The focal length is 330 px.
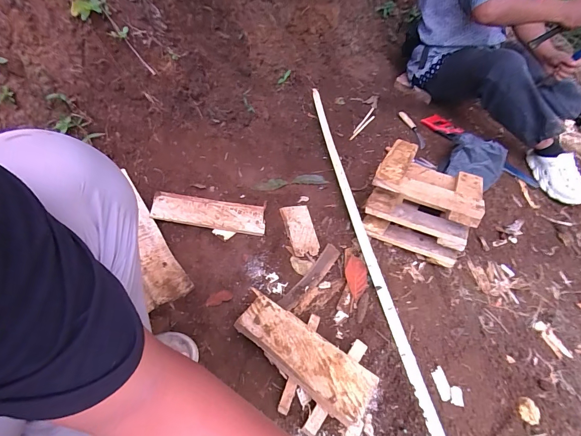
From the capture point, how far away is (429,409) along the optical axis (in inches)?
24.44

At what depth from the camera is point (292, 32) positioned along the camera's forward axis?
4.152 feet

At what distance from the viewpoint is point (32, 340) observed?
0.212 m

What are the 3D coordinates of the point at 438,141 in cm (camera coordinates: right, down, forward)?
(52.9, -27.5, 120.8)

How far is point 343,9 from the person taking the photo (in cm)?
131.6

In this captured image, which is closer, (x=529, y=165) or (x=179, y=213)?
(x=179, y=213)

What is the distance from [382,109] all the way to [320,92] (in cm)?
26.3

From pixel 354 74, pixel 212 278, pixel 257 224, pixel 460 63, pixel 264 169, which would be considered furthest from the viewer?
pixel 354 74

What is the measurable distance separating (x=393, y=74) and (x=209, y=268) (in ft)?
3.988

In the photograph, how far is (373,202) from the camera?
0.819m

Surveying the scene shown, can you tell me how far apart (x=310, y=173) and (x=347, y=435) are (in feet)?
2.249

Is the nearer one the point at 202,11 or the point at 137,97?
the point at 137,97

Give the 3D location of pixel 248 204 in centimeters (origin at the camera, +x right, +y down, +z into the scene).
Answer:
(-11.8, -3.9, 93.0)

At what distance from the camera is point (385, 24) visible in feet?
4.960

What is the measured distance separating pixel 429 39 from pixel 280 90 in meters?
0.582

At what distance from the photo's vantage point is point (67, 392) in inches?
9.72

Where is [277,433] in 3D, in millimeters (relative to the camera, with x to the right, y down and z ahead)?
(-12, 200, 310)

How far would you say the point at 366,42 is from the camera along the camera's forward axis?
1471 millimetres

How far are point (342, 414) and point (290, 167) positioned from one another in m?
0.694

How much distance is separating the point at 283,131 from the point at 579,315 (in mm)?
956

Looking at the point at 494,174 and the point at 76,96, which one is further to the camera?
the point at 494,174

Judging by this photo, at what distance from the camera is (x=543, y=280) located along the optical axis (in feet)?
2.889

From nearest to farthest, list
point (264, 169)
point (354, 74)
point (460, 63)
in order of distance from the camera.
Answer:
point (264, 169)
point (460, 63)
point (354, 74)
